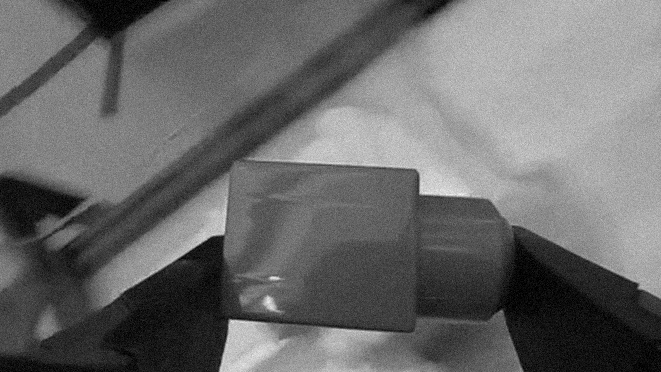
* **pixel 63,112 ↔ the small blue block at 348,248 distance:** 140.7 centimeters
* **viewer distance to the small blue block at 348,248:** 9.3 centimeters
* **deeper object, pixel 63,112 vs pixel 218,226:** Pixel 63,112
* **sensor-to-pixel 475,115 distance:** 28.4 centimeters
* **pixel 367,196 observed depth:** 9.5 centimeters
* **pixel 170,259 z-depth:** 31.3 centimeters
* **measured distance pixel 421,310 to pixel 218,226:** 20.7 centimeters
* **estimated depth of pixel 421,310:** 9.5 centimeters
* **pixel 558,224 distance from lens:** 25.9 centimeters
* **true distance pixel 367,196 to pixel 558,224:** 20.0 centimeters
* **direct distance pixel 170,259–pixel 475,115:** 21.0 centimeters
